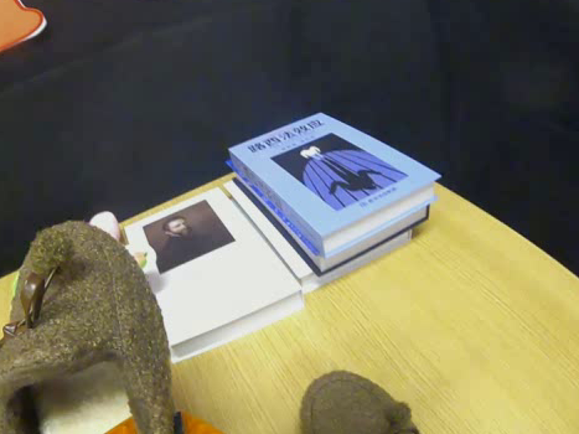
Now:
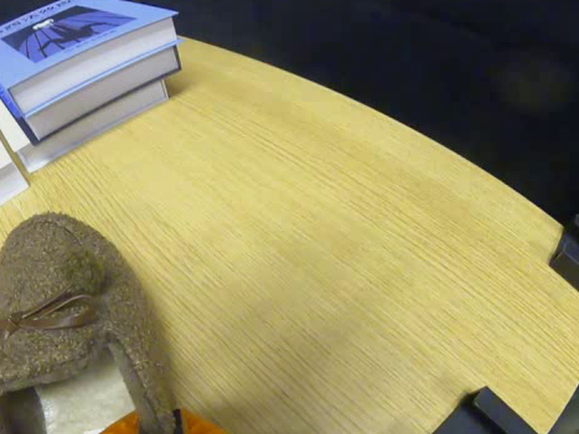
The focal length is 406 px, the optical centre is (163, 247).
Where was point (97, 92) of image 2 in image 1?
[373, 236]
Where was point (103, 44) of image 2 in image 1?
[389, 202]
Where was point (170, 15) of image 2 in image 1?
[434, 178]
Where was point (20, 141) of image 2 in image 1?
[302, 270]
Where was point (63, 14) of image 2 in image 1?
[325, 143]
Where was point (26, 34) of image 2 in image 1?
[298, 161]
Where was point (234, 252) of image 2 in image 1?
[469, 379]
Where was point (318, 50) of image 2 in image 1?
[495, 167]
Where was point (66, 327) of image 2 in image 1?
out of view
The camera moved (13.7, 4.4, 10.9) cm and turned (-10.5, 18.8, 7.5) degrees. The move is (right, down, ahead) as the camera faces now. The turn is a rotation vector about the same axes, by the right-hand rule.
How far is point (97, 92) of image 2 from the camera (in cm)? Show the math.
Match in image 1: (373, 236)
Lens distortion: too large to triangulate
Depth: about 32.6 cm
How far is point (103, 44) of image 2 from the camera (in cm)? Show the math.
Match in image 1: (389, 202)
Lens distortion: too large to triangulate
Depth: about 29.2 cm
